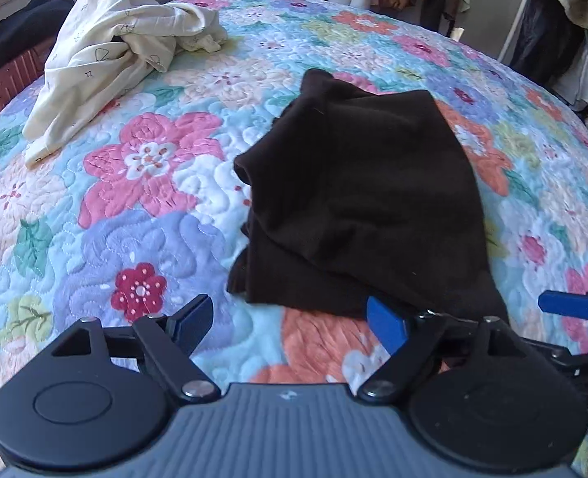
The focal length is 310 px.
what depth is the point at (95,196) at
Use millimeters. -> 258 mm
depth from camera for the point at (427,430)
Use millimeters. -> 43 mm
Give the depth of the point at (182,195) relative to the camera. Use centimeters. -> 27.2 cm
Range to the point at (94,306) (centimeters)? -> 20.3 cm
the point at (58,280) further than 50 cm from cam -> nope
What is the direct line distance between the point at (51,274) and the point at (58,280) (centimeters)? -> 1.2 cm
